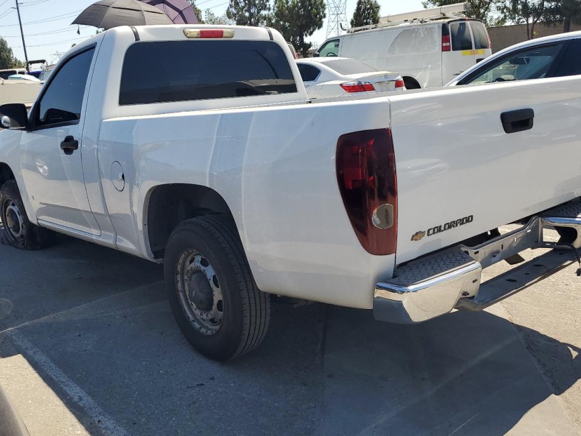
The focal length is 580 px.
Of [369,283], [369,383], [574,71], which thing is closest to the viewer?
[369,283]

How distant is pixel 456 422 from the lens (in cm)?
291

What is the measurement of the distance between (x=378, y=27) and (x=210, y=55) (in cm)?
1392

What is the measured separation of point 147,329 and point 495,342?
2330 millimetres

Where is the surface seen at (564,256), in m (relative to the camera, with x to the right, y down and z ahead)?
(1.58, 0.22, 3.41)

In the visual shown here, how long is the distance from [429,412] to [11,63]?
6379cm

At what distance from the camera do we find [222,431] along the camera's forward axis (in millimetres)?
2885

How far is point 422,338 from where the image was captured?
3.80m

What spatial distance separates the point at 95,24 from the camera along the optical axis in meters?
13.2

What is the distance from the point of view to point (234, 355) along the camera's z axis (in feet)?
10.9

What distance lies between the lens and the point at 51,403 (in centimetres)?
317

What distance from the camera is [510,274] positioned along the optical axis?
10.4ft

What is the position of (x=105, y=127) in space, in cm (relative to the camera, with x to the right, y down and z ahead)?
(-127, -62, 392)

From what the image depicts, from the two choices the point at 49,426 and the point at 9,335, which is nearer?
the point at 49,426

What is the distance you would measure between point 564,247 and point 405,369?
1162mm

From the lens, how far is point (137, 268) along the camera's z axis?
5354 mm

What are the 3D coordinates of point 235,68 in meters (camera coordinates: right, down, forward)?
(-0.44, -1.20, 4.65)

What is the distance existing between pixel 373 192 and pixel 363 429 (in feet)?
4.01

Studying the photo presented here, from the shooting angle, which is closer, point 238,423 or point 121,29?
point 238,423

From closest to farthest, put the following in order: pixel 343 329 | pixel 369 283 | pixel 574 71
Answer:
pixel 369 283
pixel 343 329
pixel 574 71

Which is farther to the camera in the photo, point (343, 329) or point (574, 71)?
point (574, 71)

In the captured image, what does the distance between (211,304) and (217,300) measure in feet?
0.18

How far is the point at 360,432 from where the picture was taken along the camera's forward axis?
2.85m
